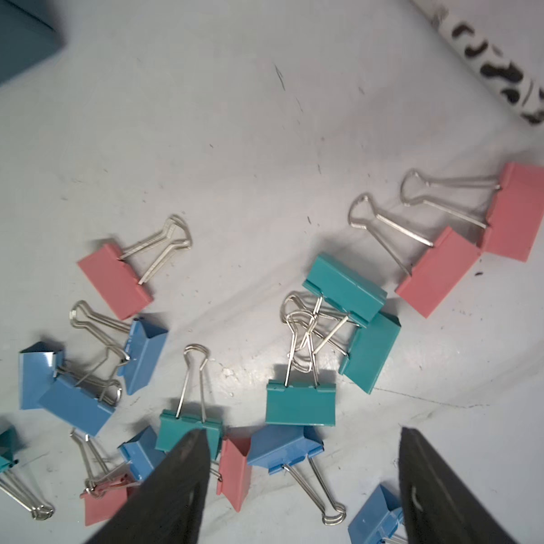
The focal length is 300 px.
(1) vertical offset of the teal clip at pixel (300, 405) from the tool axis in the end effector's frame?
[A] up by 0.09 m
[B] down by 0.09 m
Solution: B
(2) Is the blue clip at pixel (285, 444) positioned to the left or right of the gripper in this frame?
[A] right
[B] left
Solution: B
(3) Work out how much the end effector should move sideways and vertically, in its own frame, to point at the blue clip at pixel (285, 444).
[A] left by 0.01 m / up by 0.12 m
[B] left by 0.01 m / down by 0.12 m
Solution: B
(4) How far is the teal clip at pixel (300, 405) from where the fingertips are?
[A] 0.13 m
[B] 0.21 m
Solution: A
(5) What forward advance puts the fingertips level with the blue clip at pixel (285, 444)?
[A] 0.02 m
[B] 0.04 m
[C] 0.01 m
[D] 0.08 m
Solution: D
